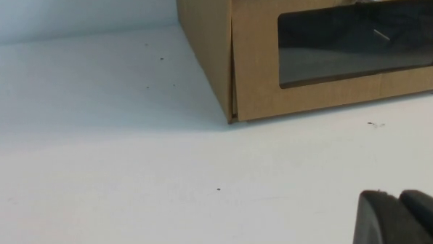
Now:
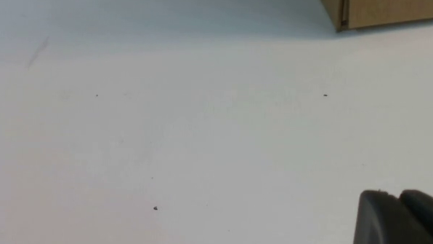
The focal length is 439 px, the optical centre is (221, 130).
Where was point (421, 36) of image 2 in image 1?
[303, 127]
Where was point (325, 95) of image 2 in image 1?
[218, 189]
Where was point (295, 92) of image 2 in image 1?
[189, 187]
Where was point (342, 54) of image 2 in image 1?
[234, 146]
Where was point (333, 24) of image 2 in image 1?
[225, 116]
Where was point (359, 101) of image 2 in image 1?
[249, 194]
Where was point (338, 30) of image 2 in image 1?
[229, 122]
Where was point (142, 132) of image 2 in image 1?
[25, 243]
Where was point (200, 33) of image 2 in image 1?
[95, 127]
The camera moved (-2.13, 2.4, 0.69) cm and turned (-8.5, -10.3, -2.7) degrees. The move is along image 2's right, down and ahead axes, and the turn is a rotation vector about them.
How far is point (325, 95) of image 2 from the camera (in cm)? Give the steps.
Same point in image 1: (218, 189)
Lens distortion: small
Without the rotation = (218, 189) rotated by (8.5, 10.3, 2.7) degrees = (296, 125)
Disparity in y = 125 - 95 = 30 px
Pixels from centre = 125 - 130 = -5 px
Depth = (focal length × move down - pixels from centre × move ahead) / disparity = (439 × 2.4 - (-5) × 0.69) / 30 = (1053.6 - (-3.45)) / 30 = 1057.05 / 30 = 35.2 cm
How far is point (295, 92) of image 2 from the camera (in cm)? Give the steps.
Same point in image 1: (189, 187)
Lens distortion: small
Without the rotation = (189, 187) rotated by (8.5, 10.3, 2.7) degrees = (267, 122)
Disparity in y = 122 - 92 = 30 px
Pixels from centre = 122 - 130 = -8 px
Depth = (focal length × move down - pixels from centre × move ahead) / disparity = (439 × 2.4 - (-8) × 0.69) / 30 = (1053.6 - (-5.52)) / 30 = 1059.12 / 30 = 35.3 cm
